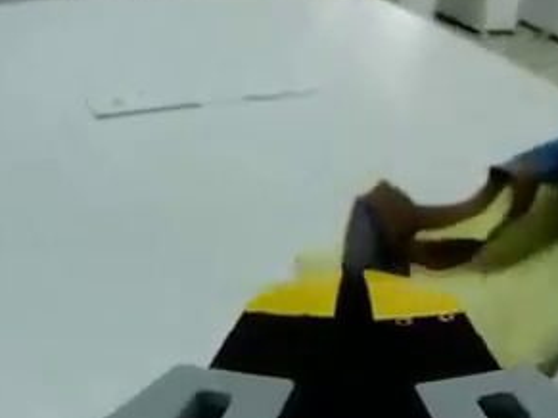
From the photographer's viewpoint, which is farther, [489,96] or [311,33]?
[311,33]

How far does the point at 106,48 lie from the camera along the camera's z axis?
22.03 inches

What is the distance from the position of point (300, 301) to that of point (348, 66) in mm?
543

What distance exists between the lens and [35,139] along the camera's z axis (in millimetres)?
371

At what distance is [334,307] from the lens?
10.0 cm

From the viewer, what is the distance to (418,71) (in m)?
0.59

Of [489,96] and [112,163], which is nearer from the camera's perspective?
[112,163]

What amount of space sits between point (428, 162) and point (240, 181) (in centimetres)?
19.2

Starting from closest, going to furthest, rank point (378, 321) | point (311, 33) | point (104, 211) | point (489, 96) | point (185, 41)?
1. point (378, 321)
2. point (104, 211)
3. point (489, 96)
4. point (185, 41)
5. point (311, 33)

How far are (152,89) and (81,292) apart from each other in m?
0.30

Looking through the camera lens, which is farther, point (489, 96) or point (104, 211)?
point (489, 96)

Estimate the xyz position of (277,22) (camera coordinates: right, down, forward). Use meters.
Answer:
(-0.011, -0.354, 0.722)

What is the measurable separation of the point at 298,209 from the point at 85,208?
0.584 feet

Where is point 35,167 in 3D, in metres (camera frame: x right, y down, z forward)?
(-0.234, -0.022, 0.340)

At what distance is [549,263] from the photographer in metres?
0.24

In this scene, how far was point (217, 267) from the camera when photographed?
0.28 m

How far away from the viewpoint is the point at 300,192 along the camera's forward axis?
0.35 m

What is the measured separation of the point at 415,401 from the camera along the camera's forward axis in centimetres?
6.6

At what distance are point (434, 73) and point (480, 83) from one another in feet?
0.26

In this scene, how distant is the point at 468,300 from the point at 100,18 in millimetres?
767

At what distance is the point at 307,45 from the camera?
63.6 cm

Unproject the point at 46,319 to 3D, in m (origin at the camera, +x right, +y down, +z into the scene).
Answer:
(-0.153, 0.082, 0.232)

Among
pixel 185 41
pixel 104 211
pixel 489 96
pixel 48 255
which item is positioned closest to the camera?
pixel 48 255
